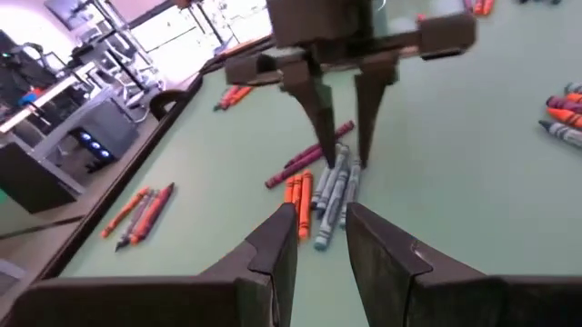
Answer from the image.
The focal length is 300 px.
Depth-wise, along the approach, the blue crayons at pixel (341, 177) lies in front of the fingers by 16.6 centimetres.
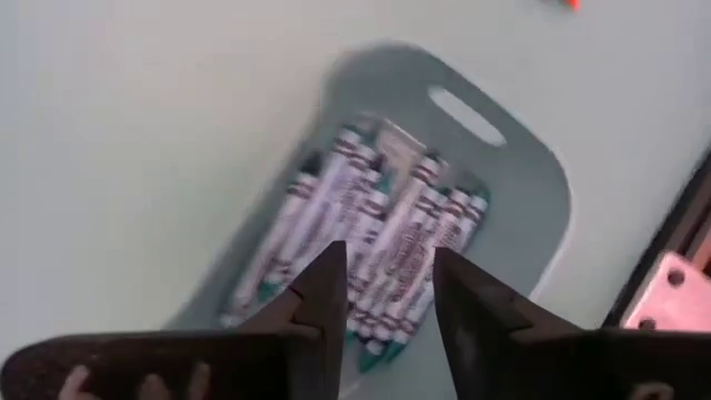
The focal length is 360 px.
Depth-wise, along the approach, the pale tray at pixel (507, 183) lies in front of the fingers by 6.4 centimetres.
